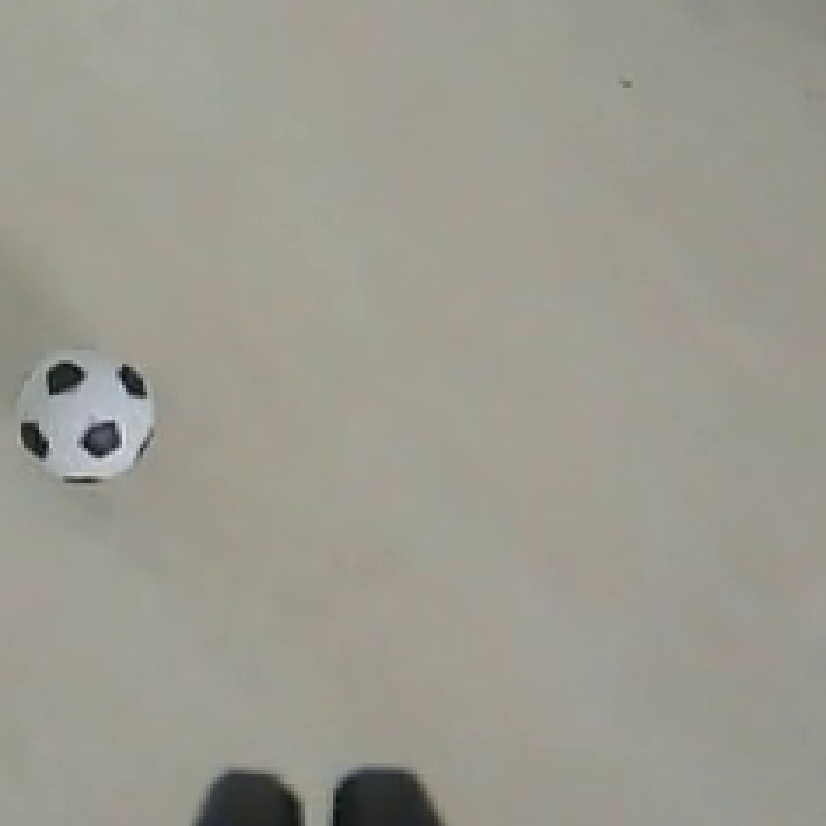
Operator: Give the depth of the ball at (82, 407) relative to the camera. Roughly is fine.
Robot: 42 centimeters
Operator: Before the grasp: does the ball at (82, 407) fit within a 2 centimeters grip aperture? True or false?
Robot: false
